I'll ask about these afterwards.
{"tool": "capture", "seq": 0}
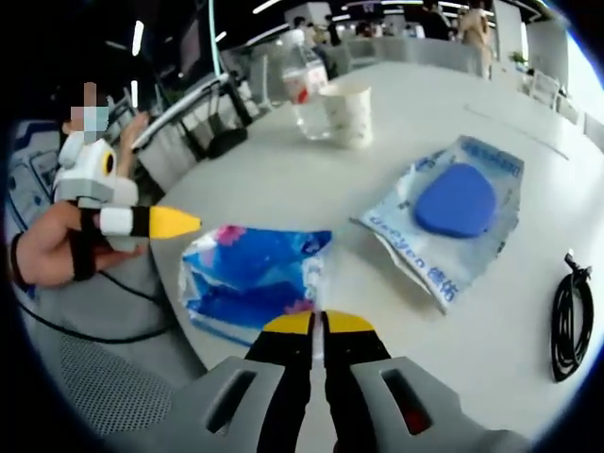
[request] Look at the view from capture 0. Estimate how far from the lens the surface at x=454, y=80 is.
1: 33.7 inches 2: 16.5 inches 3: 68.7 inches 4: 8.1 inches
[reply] 2: 16.5 inches
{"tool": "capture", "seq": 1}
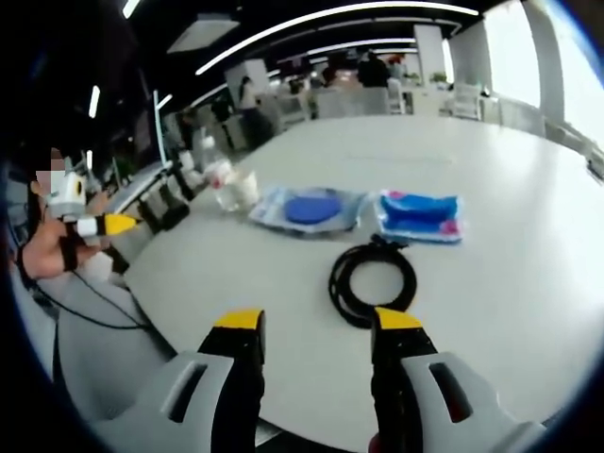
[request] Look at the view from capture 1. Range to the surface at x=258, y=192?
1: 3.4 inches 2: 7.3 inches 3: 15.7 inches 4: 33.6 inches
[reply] 3: 15.7 inches
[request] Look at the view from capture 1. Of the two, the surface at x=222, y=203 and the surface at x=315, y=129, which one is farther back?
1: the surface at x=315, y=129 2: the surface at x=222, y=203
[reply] 1: the surface at x=315, y=129
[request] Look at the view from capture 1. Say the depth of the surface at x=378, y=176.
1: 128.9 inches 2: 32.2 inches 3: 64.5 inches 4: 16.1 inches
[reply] 4: 16.1 inches
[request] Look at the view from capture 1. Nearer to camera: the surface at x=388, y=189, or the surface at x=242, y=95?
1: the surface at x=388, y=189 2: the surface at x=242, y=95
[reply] 1: the surface at x=388, y=189
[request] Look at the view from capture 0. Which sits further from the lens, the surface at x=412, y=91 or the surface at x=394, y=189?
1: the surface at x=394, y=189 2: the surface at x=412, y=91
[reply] 2: the surface at x=412, y=91
